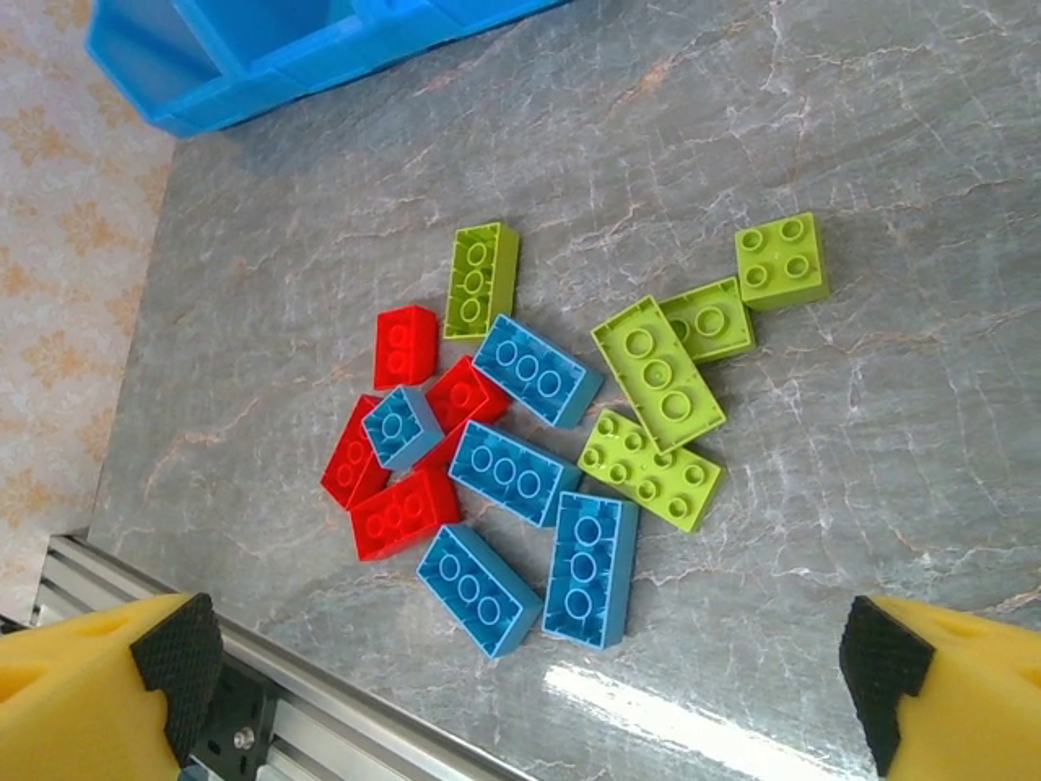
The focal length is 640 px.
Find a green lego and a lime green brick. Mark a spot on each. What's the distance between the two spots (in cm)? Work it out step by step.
Green lego: at (783, 269), depth: about 25.7 cm
Lime green brick: at (659, 378), depth: about 28.0 cm
Offset across the image: about 6.4 cm
Depth offset = 28.0 - 25.7 = 2.3 cm
Straight-line distance = sqrt(offset across the image^2 + depth offset^2) = sqrt(6.4^2 + 2.3^2) = 6.8 cm
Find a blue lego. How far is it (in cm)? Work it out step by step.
Pixel: (475, 584)
Opposite edges: (433, 542), (523, 636)
Size in the image = sqrt((523 - 433)^2 + (636 - 542)^2) = 130 px
True size: about 6.7 cm
Distance = focal length * true size / size in the image = 640 * 6.7 / 130 = 33.0 cm
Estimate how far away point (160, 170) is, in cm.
72.0
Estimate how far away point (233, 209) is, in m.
0.559
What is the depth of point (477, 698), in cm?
32.8
